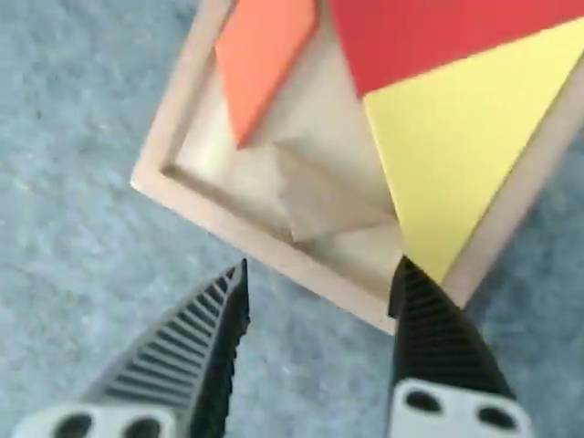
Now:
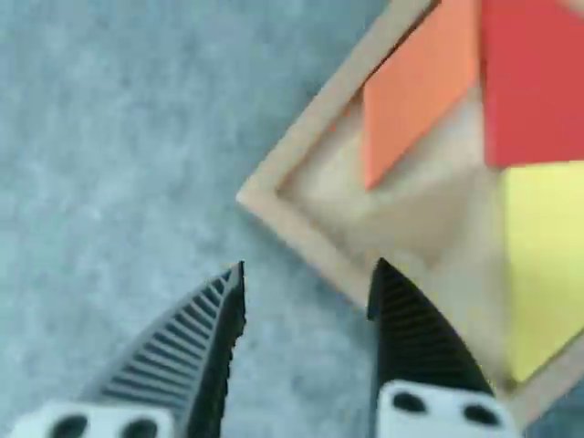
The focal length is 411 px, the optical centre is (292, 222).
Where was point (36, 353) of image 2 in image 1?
out of view
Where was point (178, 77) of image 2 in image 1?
[62, 37]
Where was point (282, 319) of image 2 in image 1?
[204, 252]
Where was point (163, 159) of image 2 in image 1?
[65, 119]
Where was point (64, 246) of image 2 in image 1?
out of view
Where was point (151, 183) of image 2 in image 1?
[60, 146]
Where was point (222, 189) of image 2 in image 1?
[122, 136]
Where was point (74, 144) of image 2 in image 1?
out of view
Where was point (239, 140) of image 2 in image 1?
[128, 84]
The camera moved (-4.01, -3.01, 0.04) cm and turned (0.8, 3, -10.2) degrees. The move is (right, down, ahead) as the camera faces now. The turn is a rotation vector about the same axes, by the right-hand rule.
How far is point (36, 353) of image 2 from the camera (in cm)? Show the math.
In image 1: out of view, so can't triangulate
Depth ~ 17.4 cm
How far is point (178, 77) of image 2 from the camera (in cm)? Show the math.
In image 1: (62, 37)
Lens distortion: small
With the camera's turn undone = (62, 37) rotated by (-0.8, -3, 10.2) degrees = (72, -2)
Disparity in x = 72 - 178 = -106 px
Pixels from centre = 72 - 292 = -220 px
Depth = (focal length * move right - pixels from centre * move ahead) / disparity = (411 * (-4.01) - (-220) * 0.04) / (-106) = (-1648.11 - (-8.8)) / (-106) = -1639.31 / (-106) = 15.5 cm
